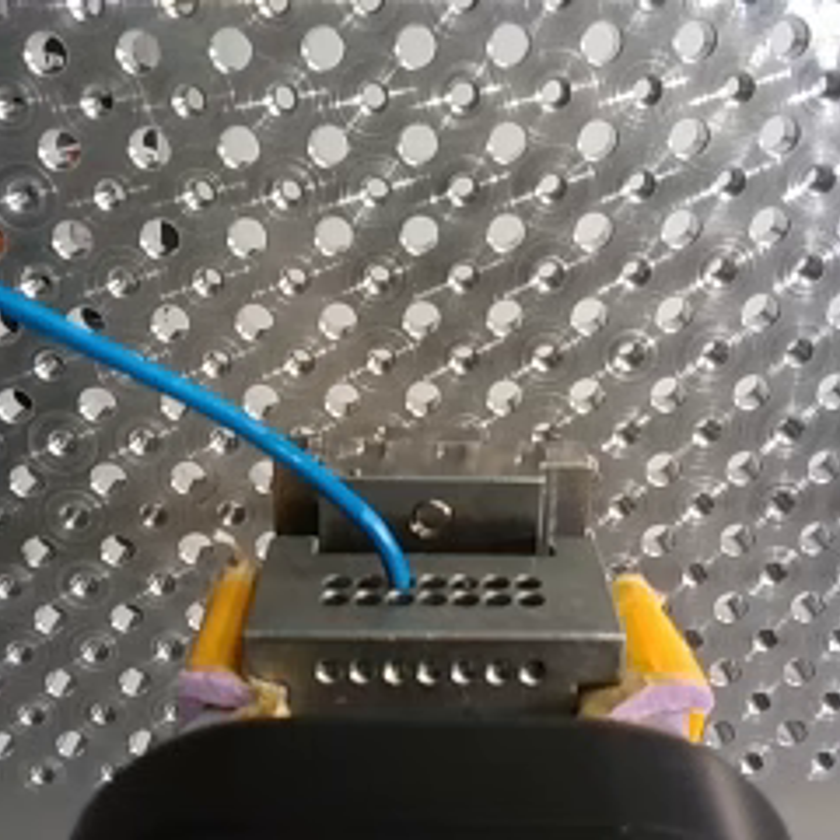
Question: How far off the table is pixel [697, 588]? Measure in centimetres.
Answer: 0.0 centimeters

